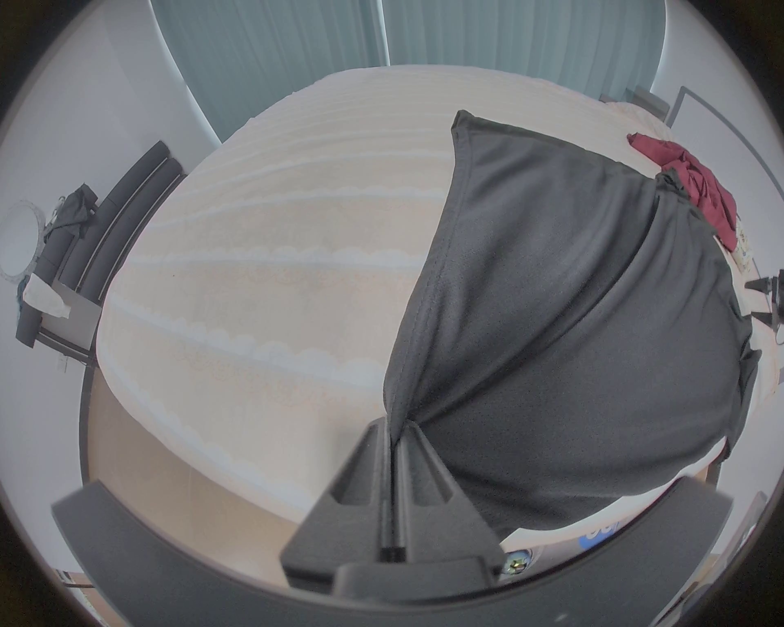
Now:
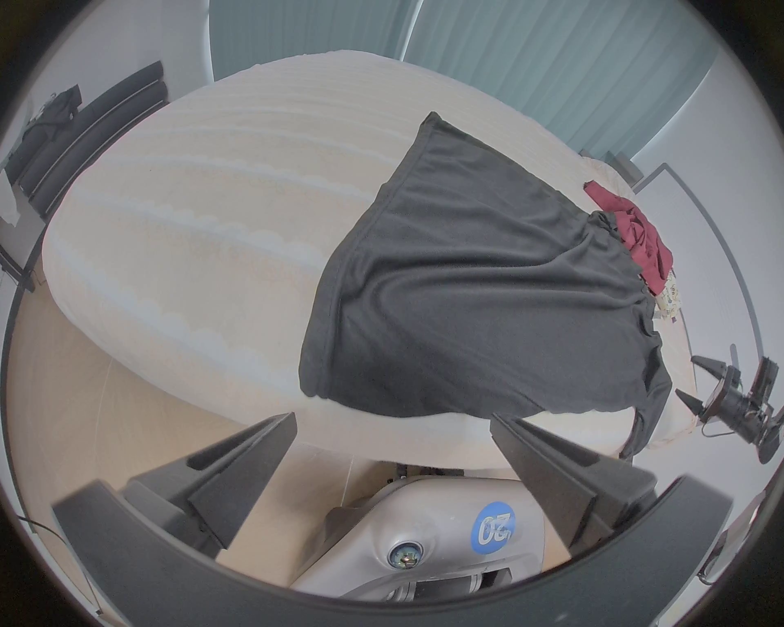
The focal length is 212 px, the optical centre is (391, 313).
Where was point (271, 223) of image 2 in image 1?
[316, 337]
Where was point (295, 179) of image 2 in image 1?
[326, 262]
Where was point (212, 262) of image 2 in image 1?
[265, 400]
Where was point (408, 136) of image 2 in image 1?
[436, 150]
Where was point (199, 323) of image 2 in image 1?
[274, 473]
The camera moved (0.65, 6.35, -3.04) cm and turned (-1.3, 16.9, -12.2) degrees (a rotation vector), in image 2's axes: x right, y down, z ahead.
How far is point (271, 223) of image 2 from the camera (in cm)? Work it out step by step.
Match in image 1: (316, 337)
Lens distortion: too large to triangulate
Depth ≈ 13.5 cm
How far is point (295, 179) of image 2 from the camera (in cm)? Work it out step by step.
Match in image 1: (326, 262)
Lens distortion: too large to triangulate
Depth ≈ 15.7 cm
